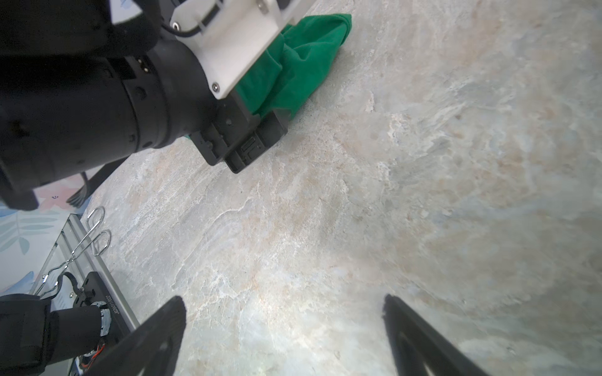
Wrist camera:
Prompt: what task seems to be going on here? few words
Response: Robot arm handling green fabric

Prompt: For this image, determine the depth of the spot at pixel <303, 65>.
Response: 245 mm

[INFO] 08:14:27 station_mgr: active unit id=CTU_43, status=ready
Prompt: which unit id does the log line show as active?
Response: The active unit id is CTU_43.

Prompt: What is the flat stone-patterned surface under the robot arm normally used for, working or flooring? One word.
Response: Working

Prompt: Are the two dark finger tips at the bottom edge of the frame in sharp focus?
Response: No, they're blurry and out of focus.

